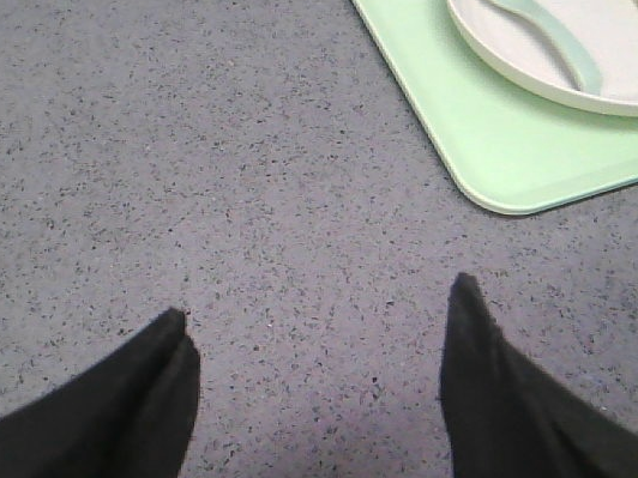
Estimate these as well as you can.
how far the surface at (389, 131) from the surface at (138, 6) Roughly 20.9cm.
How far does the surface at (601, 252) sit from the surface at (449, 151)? Roughly 10.3cm.
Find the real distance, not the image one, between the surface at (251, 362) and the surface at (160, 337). Roughly 19.3cm.
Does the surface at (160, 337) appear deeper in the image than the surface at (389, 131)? No.
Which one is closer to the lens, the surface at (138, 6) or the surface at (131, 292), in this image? The surface at (131, 292).
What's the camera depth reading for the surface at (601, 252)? Roughly 32.4cm.
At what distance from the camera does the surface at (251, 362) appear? Roughly 28.8cm.
